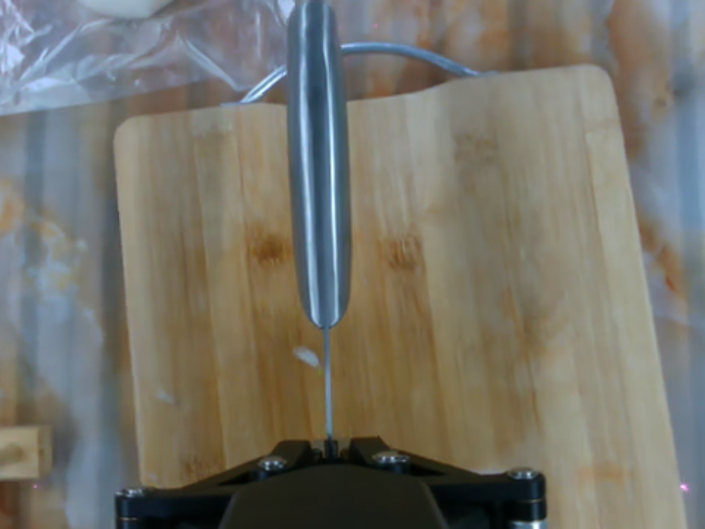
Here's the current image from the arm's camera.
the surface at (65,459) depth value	31.4 cm.
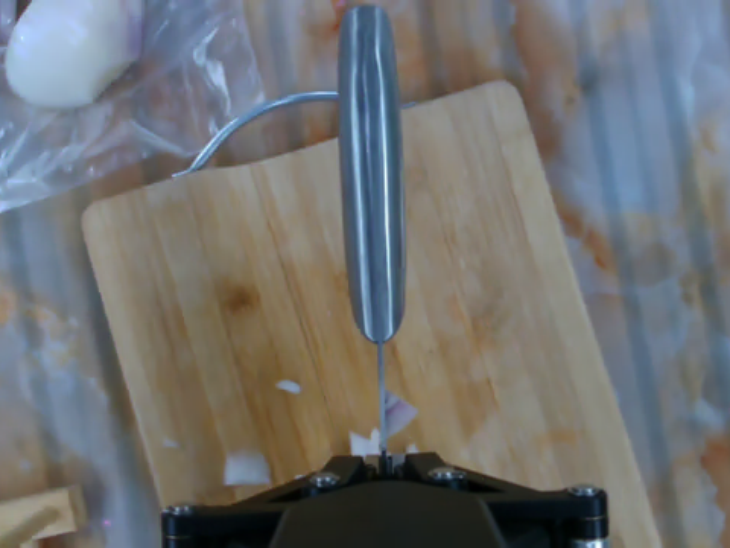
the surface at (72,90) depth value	37.1 cm.
